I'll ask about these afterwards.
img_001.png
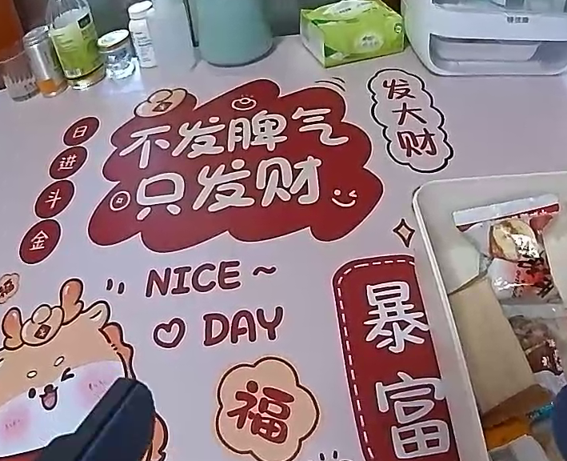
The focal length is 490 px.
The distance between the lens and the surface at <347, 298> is four hundred three millimetres.
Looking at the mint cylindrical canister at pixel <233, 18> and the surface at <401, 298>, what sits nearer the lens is the surface at <401, 298>.
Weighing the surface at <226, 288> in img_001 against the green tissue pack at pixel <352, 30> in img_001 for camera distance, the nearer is the surface at <226, 288> in img_001.
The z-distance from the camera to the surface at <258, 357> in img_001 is three hundred seventy-six millimetres.
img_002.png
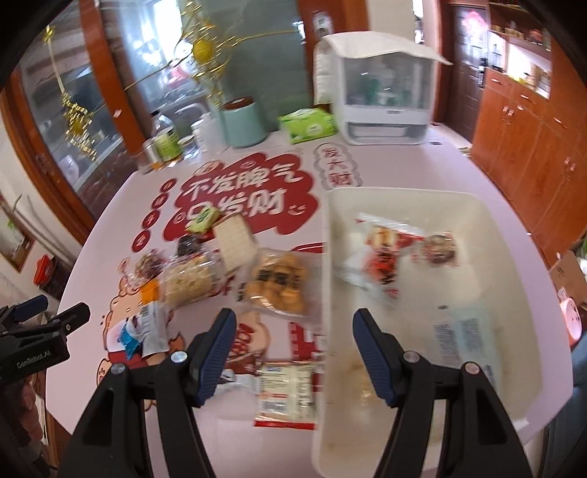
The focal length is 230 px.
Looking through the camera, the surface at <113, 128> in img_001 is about six hundred thirteen millimetres away.
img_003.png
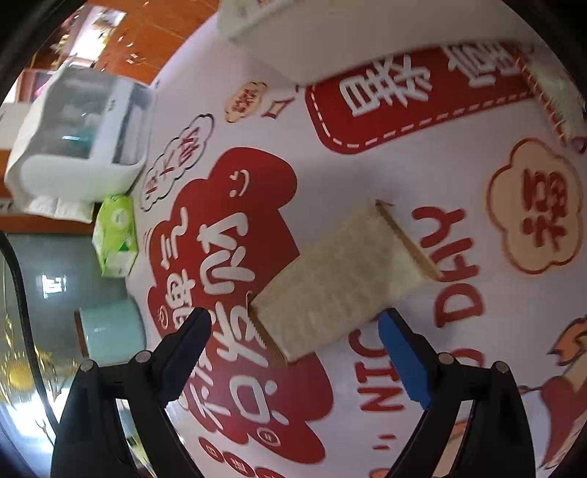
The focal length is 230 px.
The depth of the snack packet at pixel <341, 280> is one hundred twenty millimetres.
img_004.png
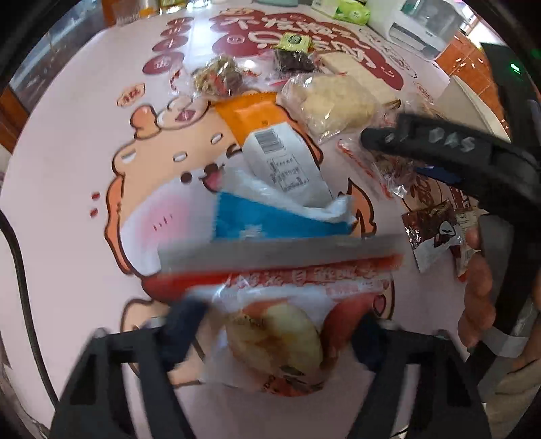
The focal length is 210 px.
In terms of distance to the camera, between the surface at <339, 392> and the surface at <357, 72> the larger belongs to the surface at <357, 72>.
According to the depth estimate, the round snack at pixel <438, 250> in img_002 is two hundred fifty-six millimetres from the camera.
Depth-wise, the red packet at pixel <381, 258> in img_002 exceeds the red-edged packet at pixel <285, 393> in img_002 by forty-one millimetres.
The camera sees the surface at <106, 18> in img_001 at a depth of seven hundred ten millimetres.
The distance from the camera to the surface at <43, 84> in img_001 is six hundred ninety-four millimetres.
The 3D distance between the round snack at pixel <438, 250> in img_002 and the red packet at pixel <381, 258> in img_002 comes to ninety-eight millimetres.
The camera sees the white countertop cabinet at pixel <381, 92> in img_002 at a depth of three hundred seventy-seven millimetres.
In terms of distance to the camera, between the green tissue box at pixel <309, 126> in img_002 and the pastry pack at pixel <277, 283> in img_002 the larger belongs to the green tissue box.
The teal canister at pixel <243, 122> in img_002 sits four hundred ninety-seven millimetres from the camera.
